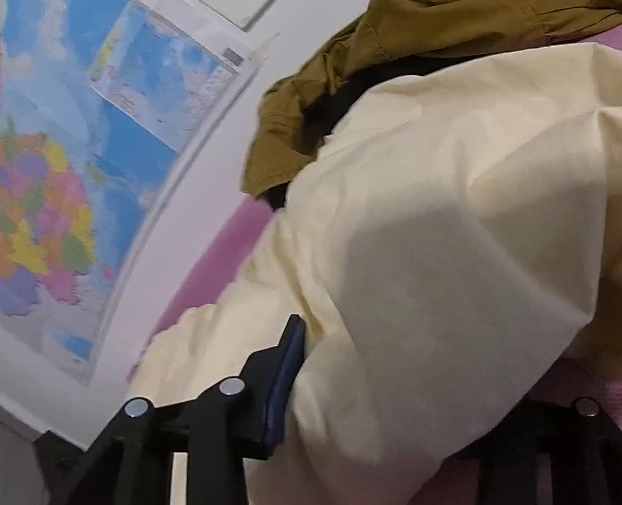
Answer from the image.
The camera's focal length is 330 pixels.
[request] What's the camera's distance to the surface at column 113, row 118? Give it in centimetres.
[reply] Approx. 36 cm.
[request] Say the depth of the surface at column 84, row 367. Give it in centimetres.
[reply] Approx. 68 cm.
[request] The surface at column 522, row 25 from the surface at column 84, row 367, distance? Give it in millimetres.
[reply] Approx. 1002 mm.
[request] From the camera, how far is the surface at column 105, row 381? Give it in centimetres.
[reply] Approx. 72 cm.
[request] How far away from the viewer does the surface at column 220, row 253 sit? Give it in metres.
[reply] Approx. 0.48 m.
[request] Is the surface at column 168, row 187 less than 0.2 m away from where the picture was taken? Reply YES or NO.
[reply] NO.
